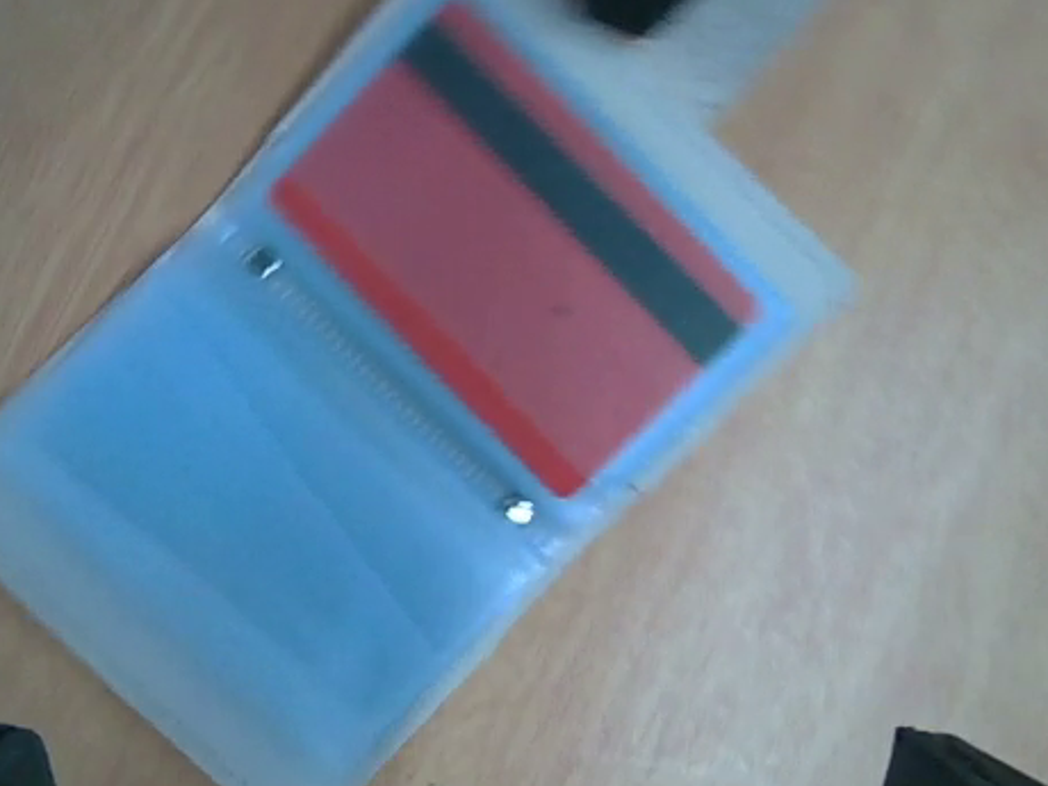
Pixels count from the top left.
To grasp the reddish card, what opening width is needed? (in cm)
~5.9cm
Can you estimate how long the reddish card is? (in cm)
~9.1cm
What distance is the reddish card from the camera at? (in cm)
~18.4cm
